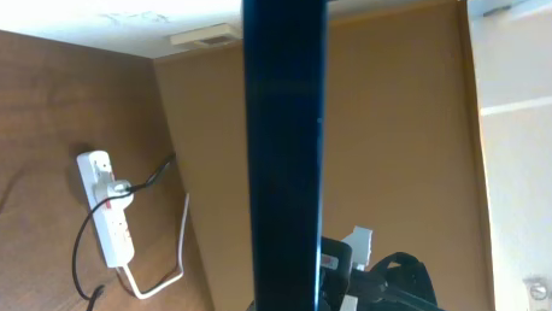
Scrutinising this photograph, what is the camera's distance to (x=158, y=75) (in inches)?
41.88

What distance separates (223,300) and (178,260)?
249mm

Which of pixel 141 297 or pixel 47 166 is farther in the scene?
pixel 141 297

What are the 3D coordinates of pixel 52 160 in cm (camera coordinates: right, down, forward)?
(-34.2, 0.9, 62.1)

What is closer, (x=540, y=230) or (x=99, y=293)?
(x=99, y=293)

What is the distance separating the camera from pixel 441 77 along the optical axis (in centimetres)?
92.7

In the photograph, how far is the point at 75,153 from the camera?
0.678m

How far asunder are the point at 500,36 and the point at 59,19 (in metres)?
2.067

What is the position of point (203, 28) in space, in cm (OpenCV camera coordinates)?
(-13.9, -24.4, 78.2)

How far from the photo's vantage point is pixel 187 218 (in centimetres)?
107.5

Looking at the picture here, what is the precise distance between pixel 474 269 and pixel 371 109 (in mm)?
493

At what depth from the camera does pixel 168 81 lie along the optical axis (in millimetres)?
1063

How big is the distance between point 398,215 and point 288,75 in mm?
995

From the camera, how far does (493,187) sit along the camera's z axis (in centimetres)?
244.7

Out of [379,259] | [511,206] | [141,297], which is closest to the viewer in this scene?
[141,297]

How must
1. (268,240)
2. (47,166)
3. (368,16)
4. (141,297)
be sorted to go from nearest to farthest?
(268,240) → (47,166) → (141,297) → (368,16)

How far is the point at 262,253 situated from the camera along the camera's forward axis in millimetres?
58

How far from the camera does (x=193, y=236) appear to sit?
109.6 centimetres

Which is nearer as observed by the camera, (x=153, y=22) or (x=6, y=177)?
(x=6, y=177)

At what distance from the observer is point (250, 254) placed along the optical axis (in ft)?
3.586

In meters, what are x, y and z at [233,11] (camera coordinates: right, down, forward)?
(-0.070, -0.241, 0.680)

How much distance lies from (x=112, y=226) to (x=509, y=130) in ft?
7.980

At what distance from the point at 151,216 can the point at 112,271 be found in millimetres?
192
